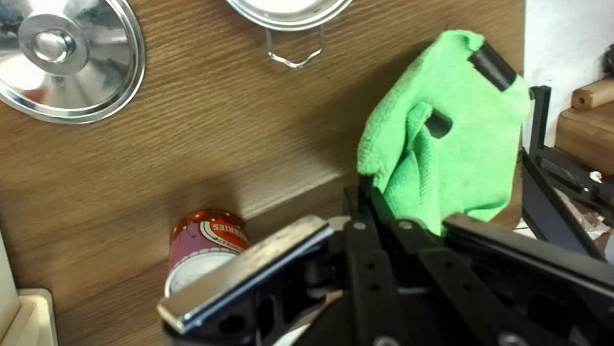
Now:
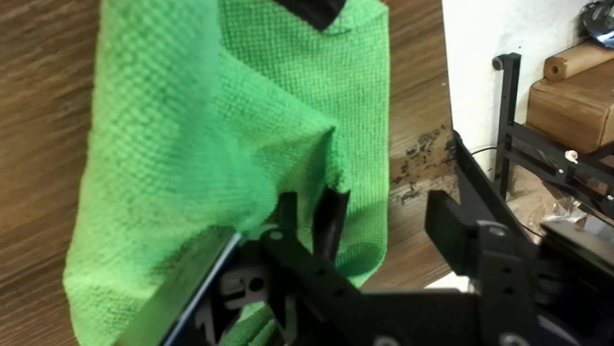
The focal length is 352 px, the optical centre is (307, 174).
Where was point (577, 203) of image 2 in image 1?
[601, 218]
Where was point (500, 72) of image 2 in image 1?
[532, 101]
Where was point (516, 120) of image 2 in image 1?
[545, 143]
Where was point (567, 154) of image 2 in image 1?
[591, 174]
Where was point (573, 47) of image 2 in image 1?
[599, 81]
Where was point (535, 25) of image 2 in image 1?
[564, 62]
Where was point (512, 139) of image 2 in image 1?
[541, 160]
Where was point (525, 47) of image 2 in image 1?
[555, 80]
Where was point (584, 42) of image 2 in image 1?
[608, 77]
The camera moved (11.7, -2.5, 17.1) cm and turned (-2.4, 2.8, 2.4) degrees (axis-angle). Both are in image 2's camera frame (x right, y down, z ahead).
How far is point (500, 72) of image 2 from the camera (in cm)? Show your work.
Same point in image 1: (532, 101)
Lens distortion: small
Corrected for the turn = (532, 101) rotated by (2.4, -2.8, -2.4) degrees = (507, 79)
Disparity in x = 507 - 500 = 7 px, too small to triangulate
Estimated depth ~ 101.6 cm
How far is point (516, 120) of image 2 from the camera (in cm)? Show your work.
Same point in image 1: (545, 143)
Lens distortion: small
Corrected for the turn = (545, 143) rotated by (2.4, -2.8, -2.4) degrees = (520, 120)
Disparity in x = 520 - 516 = 4 px, too small to triangulate
Estimated depth ~ 112.5 cm
